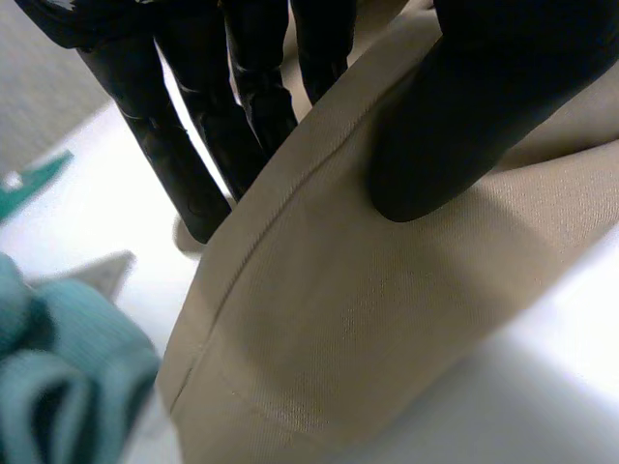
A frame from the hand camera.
[request] Which one is closer up, the surface at (525, 353) or the surface at (35, 350)? Return JSON.
[reply] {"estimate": "surface at (525, 353)"}
[request] What's the distance to the surface at (85, 318) from the camera position? In inches, please. Return JSON.
[reply] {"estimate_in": 7.2}
[request] Which object lies further away from the lens, the surface at (100, 190) or the surface at (115, 425)? Return JSON.
[reply] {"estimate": "surface at (100, 190)"}
[request] need distance the surface at (525, 353) to the surface at (115, 425)
In inches, please. Return JSON.
[reply] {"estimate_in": 5.9}
[request] For the log: distance between the surface at (148, 437) and the surface at (100, 190)? In inches, please. Return JSON.
[reply] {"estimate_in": 10.9}
[request] Tell me the distance between the surface at (85, 318) and the surface at (35, 350). In inches, please. Return JSON.
[reply] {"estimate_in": 0.9}
